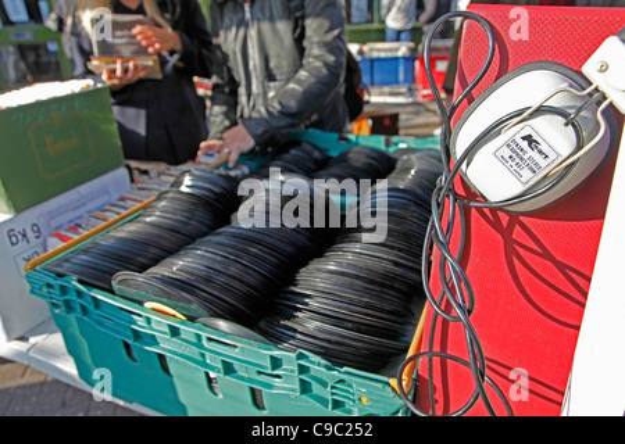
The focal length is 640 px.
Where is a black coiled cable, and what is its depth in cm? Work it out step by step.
Position in the image: (445, 233)
Endpoints: (450, 414), (481, 17)
Apparent span = sqrt((481 - 450)^2 + (414 - 17)^2) = 398 px
Physical span ≈ 37.2 cm
Depth = focal length * physical span / apparent span = 640 * 37.2 / 398 = 59.8 cm
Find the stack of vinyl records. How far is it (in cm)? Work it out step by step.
Position in the image: (364, 280)
Endpoints: (317, 353), (439, 158)
Apparent span = sqrt((439 - 317)^2 + (353 - 158)^2) = 230 px
Physical span ≈ 29.1 cm
Depth = focal length * physical span / apparent span = 640 * 29.1 / 230 = 81.0 cm
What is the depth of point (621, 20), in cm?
52.3
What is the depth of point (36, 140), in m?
1.066
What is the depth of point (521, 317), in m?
0.624
